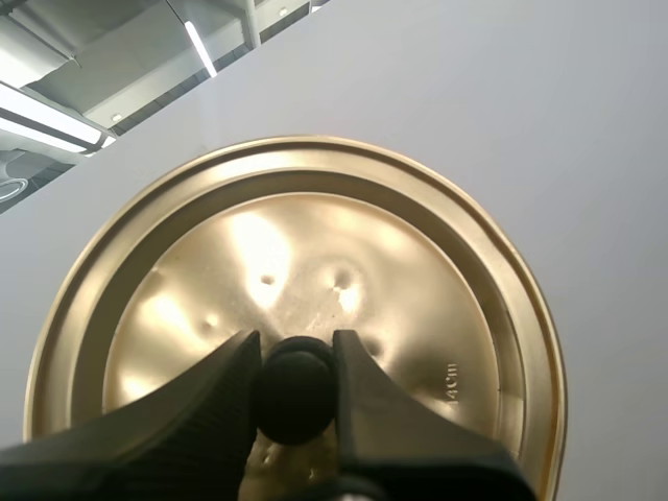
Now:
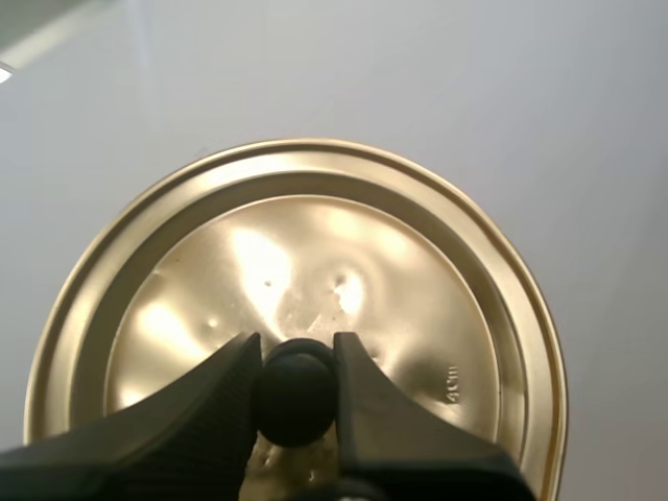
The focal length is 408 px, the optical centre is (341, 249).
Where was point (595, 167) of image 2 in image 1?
out of view
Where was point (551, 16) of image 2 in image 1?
[633, 91]
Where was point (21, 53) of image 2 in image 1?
[136, 135]
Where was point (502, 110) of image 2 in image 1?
[584, 184]
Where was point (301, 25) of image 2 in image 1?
[380, 105]
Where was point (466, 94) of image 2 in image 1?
[544, 169]
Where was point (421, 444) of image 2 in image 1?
on the gripper
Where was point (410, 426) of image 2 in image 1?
on the gripper
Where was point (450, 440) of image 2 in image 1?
on the gripper
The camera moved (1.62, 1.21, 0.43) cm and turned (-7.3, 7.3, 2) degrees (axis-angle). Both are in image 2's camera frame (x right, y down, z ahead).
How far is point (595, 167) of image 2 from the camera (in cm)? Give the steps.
Match in image 1: out of view, so can't triangulate
Estimated depth ≈ 26.9 cm
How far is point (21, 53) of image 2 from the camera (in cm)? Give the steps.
Match in image 1: (136, 135)
Lens distortion: small
Corrected for the turn = (136, 135) rotated by (7.3, -7.3, -2) degrees = (49, 74)
Parallax in x = 49 - 21 = 28 px
Pixels from centre = 49 - 341 = -292 px
Depth = (focal length × move right - pixels from centre × move ahead) / parallax = (408 × 1.62 - (-292) × 0.43) / 28 = (660.96 - (-125.56)) / 28 = 786.52 / 28 = 28.1 cm
